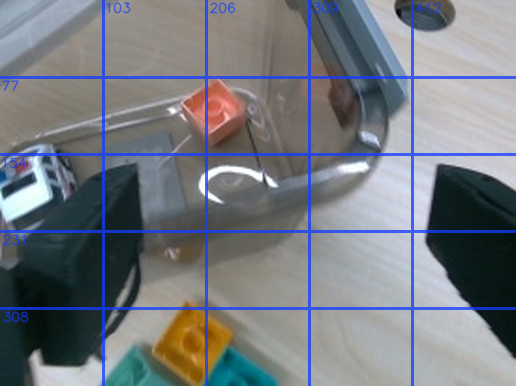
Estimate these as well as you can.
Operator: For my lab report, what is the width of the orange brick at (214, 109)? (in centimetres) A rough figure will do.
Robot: ~4cm
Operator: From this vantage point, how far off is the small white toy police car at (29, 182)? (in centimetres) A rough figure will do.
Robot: ~23cm
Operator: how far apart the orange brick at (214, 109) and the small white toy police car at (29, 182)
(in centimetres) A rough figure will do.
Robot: ~12cm
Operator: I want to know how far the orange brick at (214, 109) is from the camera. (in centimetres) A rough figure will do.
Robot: ~28cm
